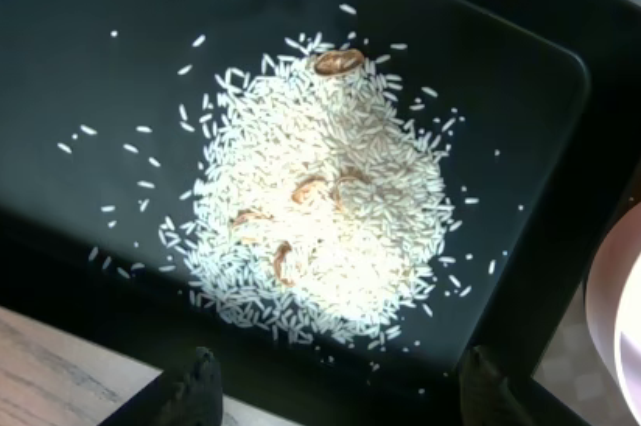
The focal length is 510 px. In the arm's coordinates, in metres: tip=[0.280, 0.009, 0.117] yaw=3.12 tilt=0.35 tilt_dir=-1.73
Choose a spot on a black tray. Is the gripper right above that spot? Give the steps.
Black tray: at (548, 62)
Where the gripper would land: (320, 244)
Offset right in the image ≈ 0.096 m
Offset up in the image ≈ 0.078 m
Image right, in the arm's axes = (cos(yaw), sin(yaw)) = (cos(3.12), sin(3.12)) = (-1.000, 0.022)
Image up, in the arm's axes = (-sin(yaw), cos(yaw)) = (-0.022, -1.000)
Move = offset right × image right + offset up × image up = 0.096 × (-1.000, 0.022) + 0.078 × (-0.022, -1.000) = (-0.098, -0.076) m
Goal = tip + move = (0.280, 0.009) + (-0.098, -0.076) = (0.182, -0.067) m
Length of the move = √((-0.098)² + (-0.076)²) = 0.124 m
Lined up (within 0.02 m)? 0.124 ≥ 0.02, so no
